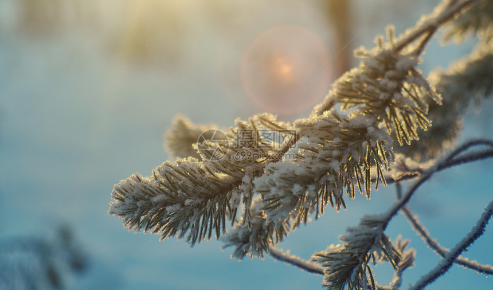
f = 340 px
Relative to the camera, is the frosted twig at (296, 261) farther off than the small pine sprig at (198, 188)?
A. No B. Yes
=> B. Yes
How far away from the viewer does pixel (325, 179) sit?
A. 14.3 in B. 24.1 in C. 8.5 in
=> C. 8.5 in
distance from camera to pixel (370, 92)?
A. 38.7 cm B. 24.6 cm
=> B. 24.6 cm
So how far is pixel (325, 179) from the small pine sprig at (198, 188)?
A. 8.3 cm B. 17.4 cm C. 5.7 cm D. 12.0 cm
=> A. 8.3 cm
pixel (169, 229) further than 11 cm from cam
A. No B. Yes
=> B. Yes
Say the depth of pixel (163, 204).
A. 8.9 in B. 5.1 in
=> A. 8.9 in
